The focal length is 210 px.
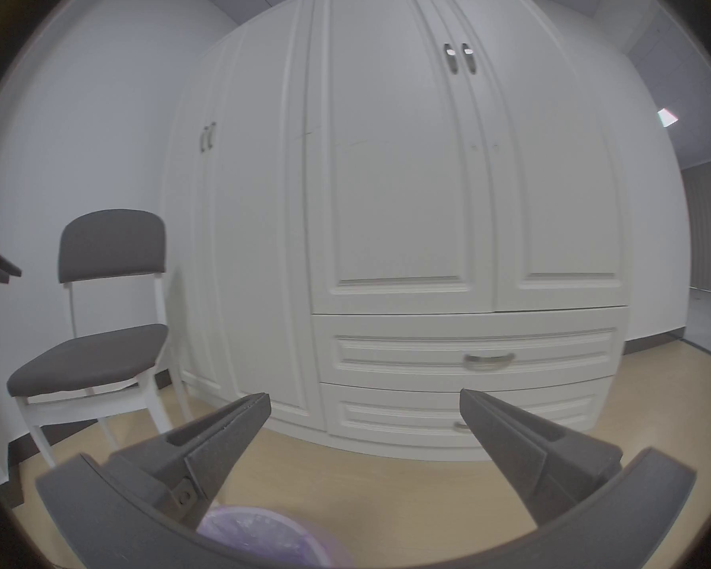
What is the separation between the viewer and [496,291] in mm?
358

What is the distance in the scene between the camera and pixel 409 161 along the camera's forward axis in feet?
1.248

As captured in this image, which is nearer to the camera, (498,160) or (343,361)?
(498,160)

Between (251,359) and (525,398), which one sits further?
(251,359)

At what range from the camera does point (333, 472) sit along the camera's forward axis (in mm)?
445

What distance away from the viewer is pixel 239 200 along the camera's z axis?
0.516 metres

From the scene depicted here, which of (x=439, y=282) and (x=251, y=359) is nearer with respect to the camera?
(x=439, y=282)

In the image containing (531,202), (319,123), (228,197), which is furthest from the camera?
(228,197)

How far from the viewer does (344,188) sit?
427mm

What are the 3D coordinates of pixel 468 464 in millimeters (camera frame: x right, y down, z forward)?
(311, 498, 404)

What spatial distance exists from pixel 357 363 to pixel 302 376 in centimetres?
16.8

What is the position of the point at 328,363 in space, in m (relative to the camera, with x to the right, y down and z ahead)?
(-0.067, 0.195, 0.486)

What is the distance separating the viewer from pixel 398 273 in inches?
16.31

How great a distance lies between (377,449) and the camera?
486 millimetres

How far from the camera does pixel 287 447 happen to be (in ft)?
1.753

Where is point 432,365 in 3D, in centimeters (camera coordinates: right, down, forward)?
(16.8, 17.6, 41.1)

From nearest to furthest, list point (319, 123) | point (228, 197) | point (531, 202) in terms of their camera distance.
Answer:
point (531, 202)
point (319, 123)
point (228, 197)

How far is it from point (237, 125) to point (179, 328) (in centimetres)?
78.6

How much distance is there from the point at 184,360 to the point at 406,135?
1.124 meters

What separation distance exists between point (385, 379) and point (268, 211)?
0.502 m

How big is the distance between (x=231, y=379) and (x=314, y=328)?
16.81 inches

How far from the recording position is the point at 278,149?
0.464 metres

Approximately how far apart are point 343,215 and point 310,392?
459 millimetres
